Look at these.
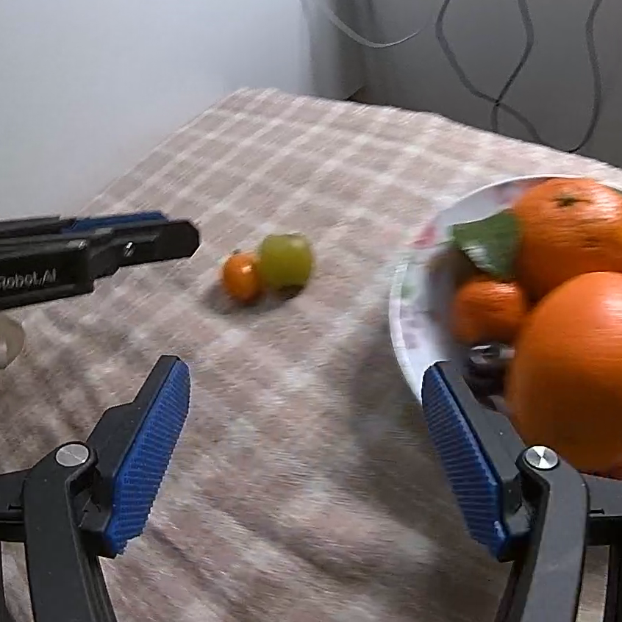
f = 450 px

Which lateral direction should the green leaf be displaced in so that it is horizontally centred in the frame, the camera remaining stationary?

left

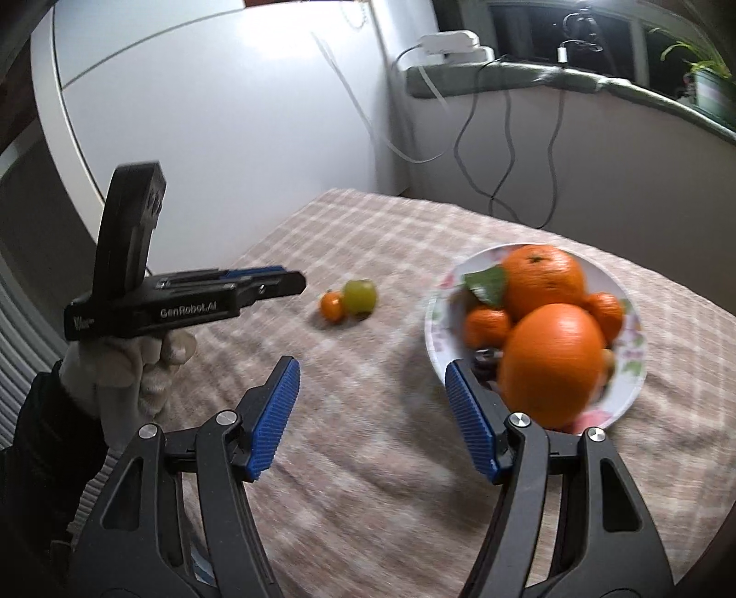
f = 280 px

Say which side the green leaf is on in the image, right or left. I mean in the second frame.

right

